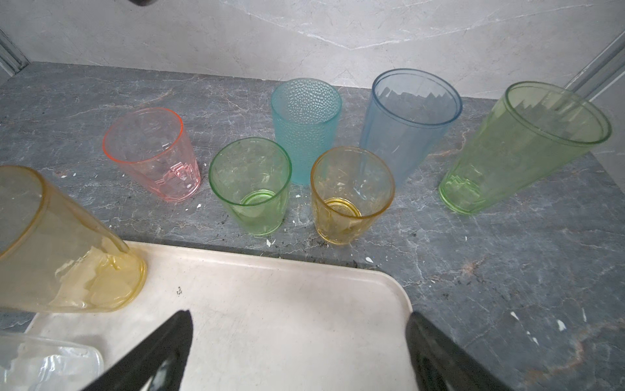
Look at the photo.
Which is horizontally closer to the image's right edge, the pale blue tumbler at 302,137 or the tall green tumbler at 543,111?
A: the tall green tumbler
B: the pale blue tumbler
A
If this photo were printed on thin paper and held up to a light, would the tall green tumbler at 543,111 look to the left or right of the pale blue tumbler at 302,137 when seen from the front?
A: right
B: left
A
